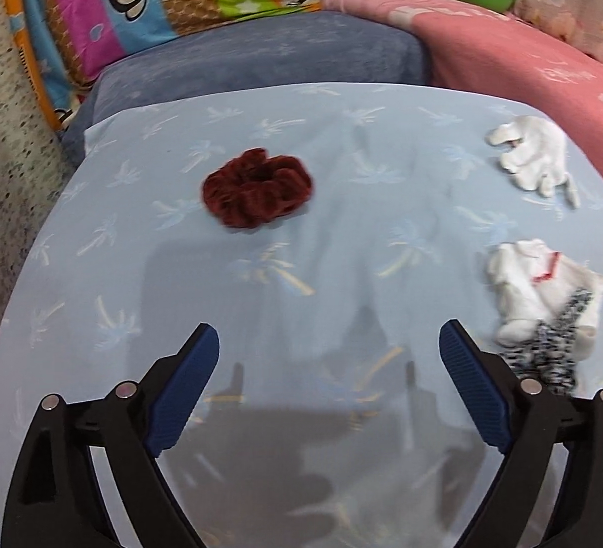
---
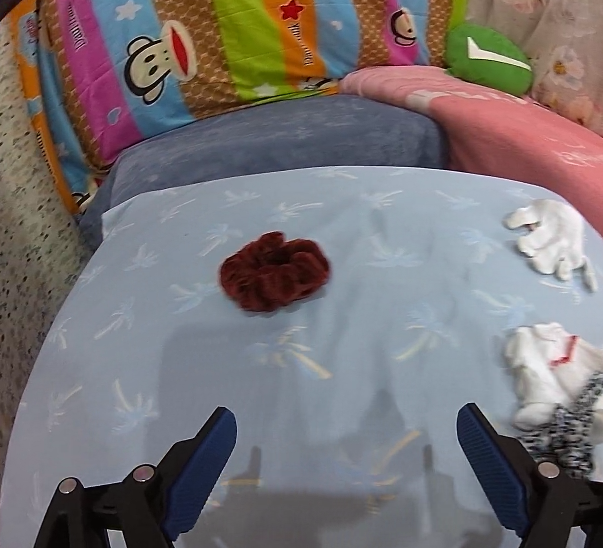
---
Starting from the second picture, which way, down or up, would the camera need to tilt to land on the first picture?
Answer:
Down
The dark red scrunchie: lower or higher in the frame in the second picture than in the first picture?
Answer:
Lower
